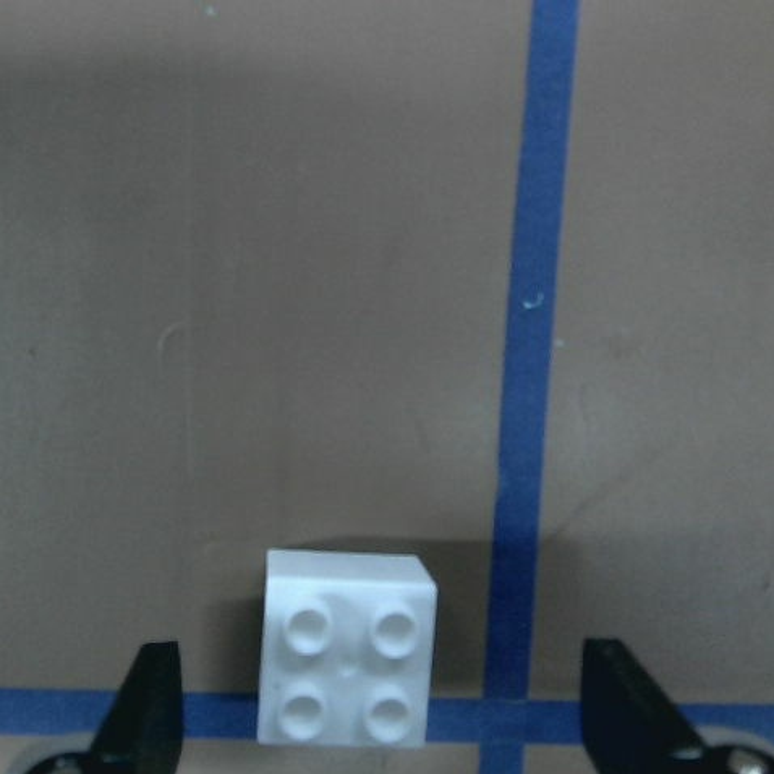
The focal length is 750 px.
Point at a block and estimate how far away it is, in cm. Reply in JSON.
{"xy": [350, 616], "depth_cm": 14.2}
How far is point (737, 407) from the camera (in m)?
0.167
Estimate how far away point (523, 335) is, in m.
0.162
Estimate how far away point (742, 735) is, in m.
0.172
